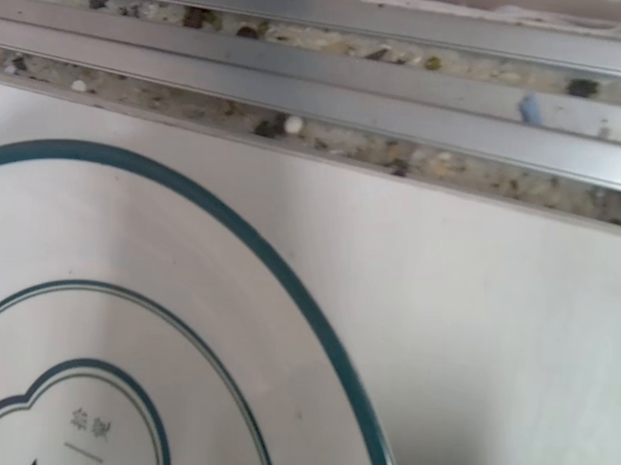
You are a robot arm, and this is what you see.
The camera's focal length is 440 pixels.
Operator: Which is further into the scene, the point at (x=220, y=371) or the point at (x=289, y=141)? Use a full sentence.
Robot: Between the point at (x=220, y=371) and the point at (x=289, y=141), the one lying at greater depth is the point at (x=289, y=141).
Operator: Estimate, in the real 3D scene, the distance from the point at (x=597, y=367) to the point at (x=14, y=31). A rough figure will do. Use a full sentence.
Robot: The point at (x=14, y=31) lies at a distance from the point at (x=597, y=367) of about 208 mm.
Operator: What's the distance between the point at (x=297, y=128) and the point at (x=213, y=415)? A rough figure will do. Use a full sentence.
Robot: Between the point at (x=297, y=128) and the point at (x=213, y=415), the distance is 79 mm.
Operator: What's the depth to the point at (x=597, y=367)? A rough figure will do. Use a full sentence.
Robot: Along the camera's viewing axis, the point at (x=597, y=367) is 93 mm out.
